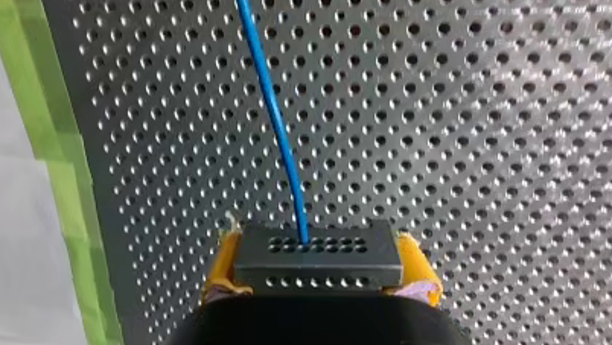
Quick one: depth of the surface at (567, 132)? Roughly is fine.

330 mm

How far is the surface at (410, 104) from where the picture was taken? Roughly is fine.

337 mm

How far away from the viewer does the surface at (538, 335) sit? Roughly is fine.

408 mm

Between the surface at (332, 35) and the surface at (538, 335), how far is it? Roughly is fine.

319 mm

